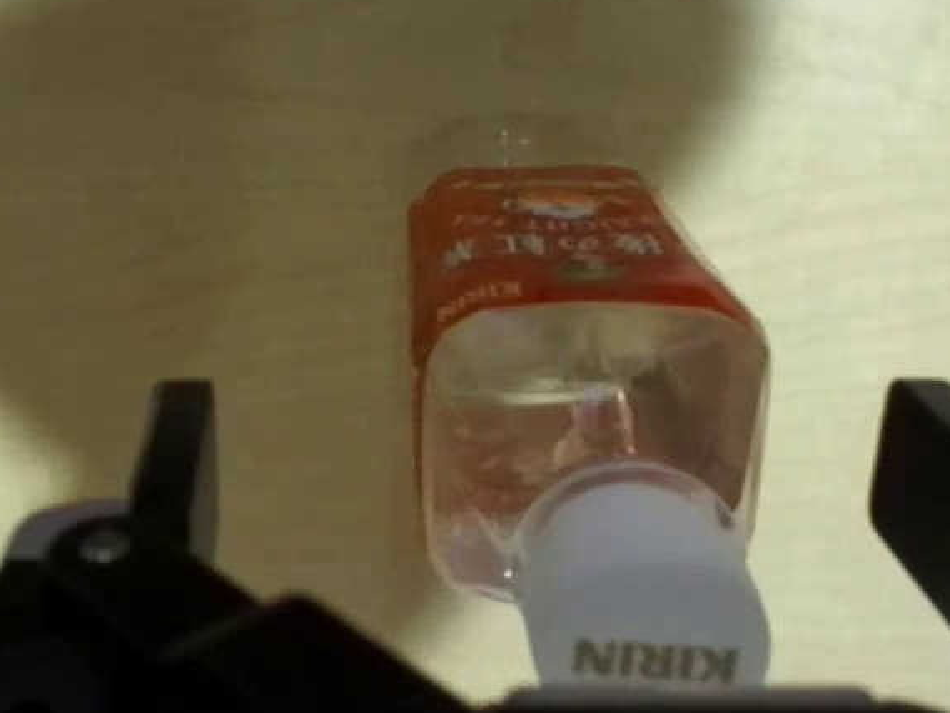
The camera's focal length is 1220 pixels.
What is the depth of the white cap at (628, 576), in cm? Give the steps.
Real size ≈ 3.4 cm
Edge pixels: (513, 576), (750, 576)
Size in the image = 750 − 513 = 237 px
Distance = focal length × real size ÷ size in the image = 1220 × 3.4 ÷ 237 = 17.5 cm
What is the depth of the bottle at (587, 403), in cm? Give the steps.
Real size ≈ 6.1 cm
Edge pixels: (415, 404), (764, 402)
Size in the image = √((764 − 415)² + (404 − 402)²) = 349 px
Distance = focal length × real size ÷ size in the image = 1220 × 6.1 ÷ 349 = 21.3 cm
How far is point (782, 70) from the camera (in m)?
0.342
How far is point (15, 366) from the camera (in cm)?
38.9
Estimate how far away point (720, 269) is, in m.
0.366
